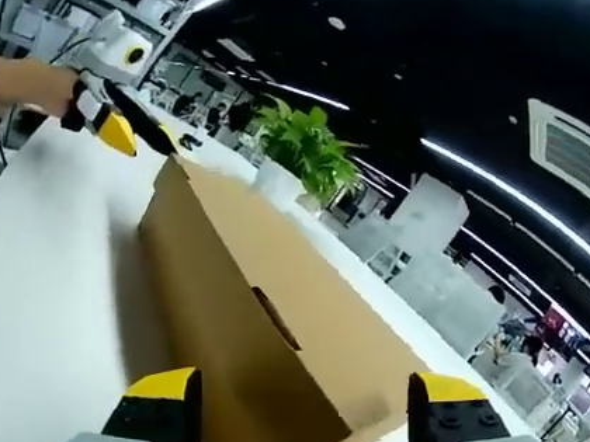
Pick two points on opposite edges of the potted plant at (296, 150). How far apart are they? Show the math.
Actual size ≈ 24.6 cm
Opposite edges: (262, 150), (345, 152)
Apparent size = √((345 − 262)² + (152 − 150)²) = 83 px
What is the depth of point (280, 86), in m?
4.89
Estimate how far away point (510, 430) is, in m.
0.48
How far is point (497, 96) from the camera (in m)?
2.00
